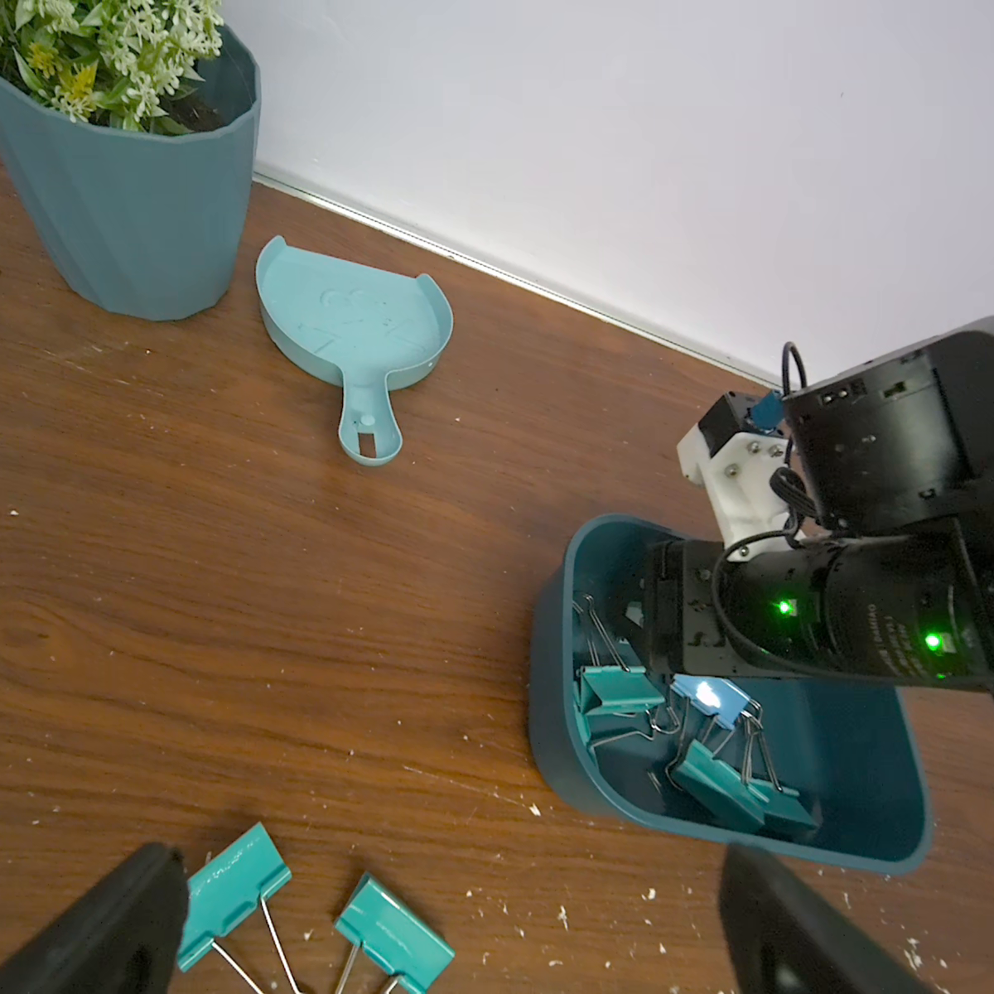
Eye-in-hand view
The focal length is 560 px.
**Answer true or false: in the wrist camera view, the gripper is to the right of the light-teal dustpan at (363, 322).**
true

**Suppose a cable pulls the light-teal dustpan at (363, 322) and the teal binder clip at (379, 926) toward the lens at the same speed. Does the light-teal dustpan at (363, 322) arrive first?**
no

